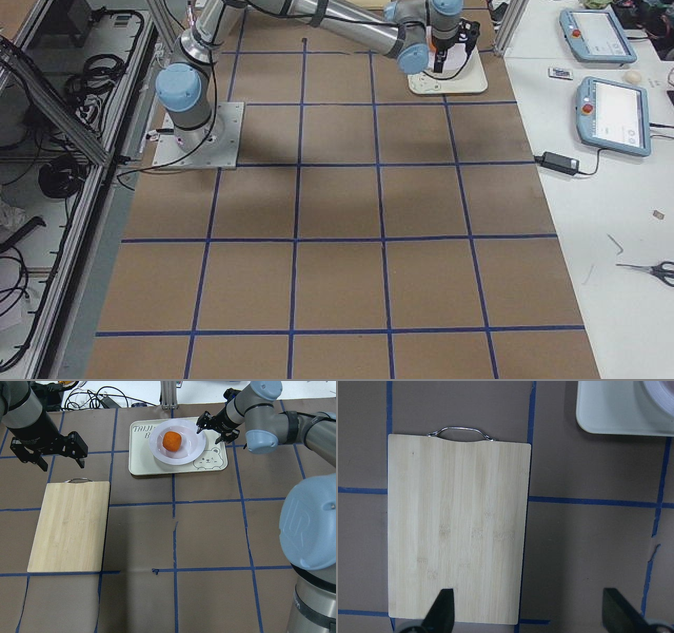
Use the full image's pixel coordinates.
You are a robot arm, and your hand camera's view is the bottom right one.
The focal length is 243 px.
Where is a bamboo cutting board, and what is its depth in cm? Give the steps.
Location: (456, 528)
Opposite edges: (387, 532), (524, 540)
Size in the image = √((524 - 387)² + (540 - 532)²) = 137 px
Physical size ≈ 24.3 cm
Distance from the camera = focal length × physical size / size in the image = 243 × 24.3 / 137 = 43.1 cm
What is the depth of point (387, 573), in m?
0.455
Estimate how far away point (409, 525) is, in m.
0.430
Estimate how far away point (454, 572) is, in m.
0.443
